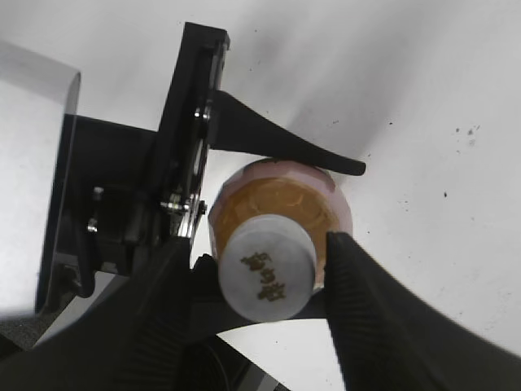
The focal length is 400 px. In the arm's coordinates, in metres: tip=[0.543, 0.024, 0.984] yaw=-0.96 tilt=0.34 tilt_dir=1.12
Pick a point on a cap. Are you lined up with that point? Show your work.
Cap: at (268, 271)
Going straight down, the gripper lands at: (258, 264)
Gap right in the image ≈ 0.005 m
Gap up in the image ≈ 0.003 m
Image right, in the arm's axes = (cos(yaw), sin(yaw)) = (cos(-0.96), sin(-0.96)) = (0.574, -0.819)
Image up, in the arm's axes = (-sin(yaw), cos(yaw)) = (0.819, 0.574)
Move = gap right × image right + gap up × image up = 0.005 × (0.574, -0.819) + 0.003 × (0.819, 0.574) = (0.005, -0.002) m
New position = tip + move = (0.543, 0.024) + (0.005, -0.002) = (0.548, 0.022) m
Distance to move = √(0.005² + (-0.002)²) = 0.005 m
Lined up (within 0.02 m)? 0.005 < 0.02, so yes
